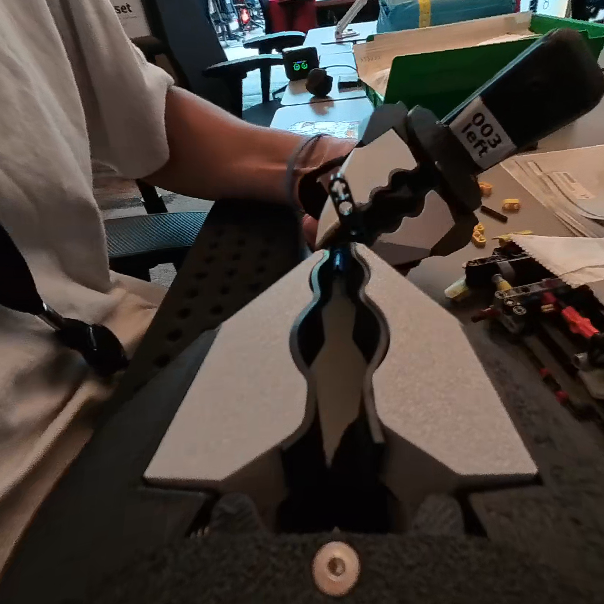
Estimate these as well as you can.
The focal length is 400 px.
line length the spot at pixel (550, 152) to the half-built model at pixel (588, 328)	0.34 m
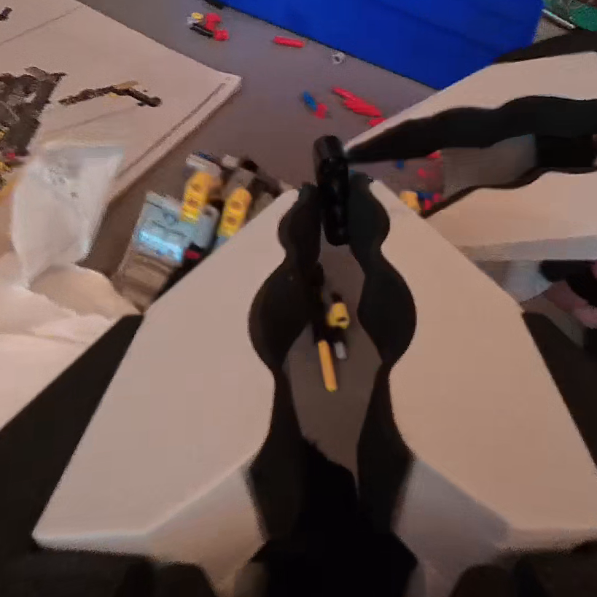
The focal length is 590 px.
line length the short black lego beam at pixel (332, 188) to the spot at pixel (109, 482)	0.09 m
